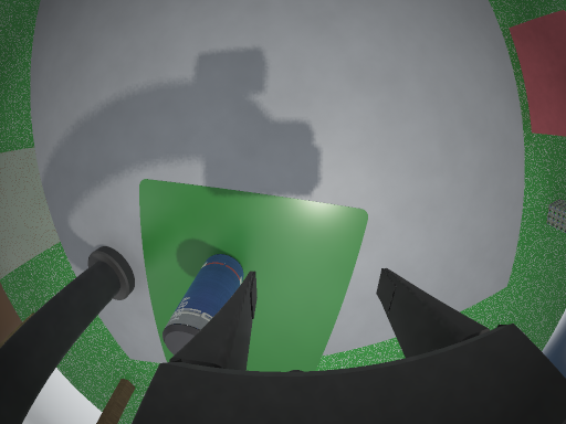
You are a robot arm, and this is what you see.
Order the can seen at 202,299 and the surface at 349,91 by distance to the camera: which is closest? Tell me briefly.

Pretty sure it's the can seen at 202,299.

I'd like the distance from the camera to the surface at 133,99. Tell me briefly.

Its depth is about 22.3 centimetres.

How far is it from the surface at 133,99 over to the can seen at 202,299? Tell me briefly.

approx 25.0 centimetres

Report the depth value at the surface at 168,0. Tell me briefly.

About 18.2 centimetres from the camera.

The surface at 219,263 is how far from the camera? Tell me briefly.

It's roughly 25.2 centimetres from the lens.

